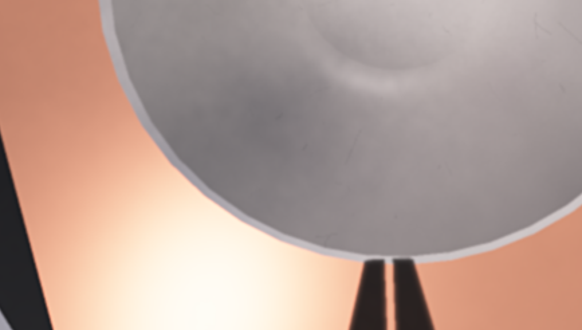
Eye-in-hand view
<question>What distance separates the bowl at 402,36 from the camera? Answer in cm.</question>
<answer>23.5cm</answer>
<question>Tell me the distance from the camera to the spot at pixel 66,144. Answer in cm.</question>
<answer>26.9cm</answer>
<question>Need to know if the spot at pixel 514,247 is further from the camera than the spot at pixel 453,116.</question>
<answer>yes</answer>
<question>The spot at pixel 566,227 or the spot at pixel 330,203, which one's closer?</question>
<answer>the spot at pixel 330,203</answer>
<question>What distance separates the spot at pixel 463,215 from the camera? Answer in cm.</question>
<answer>22.7cm</answer>
